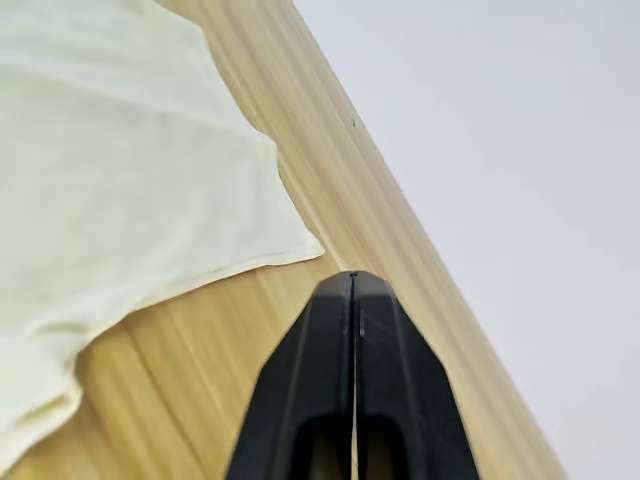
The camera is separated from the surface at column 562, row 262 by 47.5 cm.
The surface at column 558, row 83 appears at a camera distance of 43.9 cm.
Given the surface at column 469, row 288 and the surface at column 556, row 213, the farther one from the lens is the surface at column 469, row 288.
